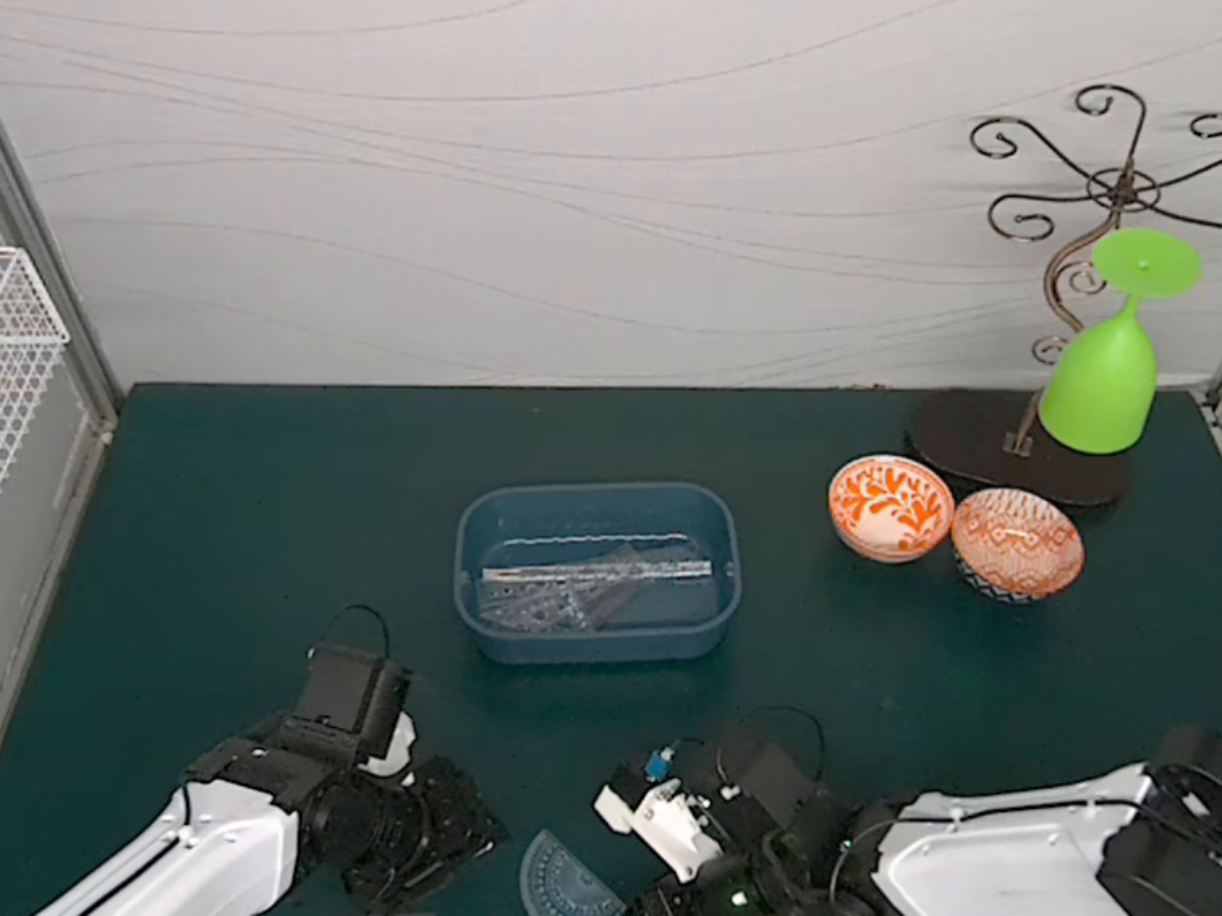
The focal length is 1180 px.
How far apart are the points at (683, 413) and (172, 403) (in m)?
0.531
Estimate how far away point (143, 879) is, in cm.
53.1
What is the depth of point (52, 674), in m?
1.048
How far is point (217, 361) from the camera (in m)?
1.225
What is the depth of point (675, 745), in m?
0.841
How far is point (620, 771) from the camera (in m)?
0.840
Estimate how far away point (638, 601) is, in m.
1.073
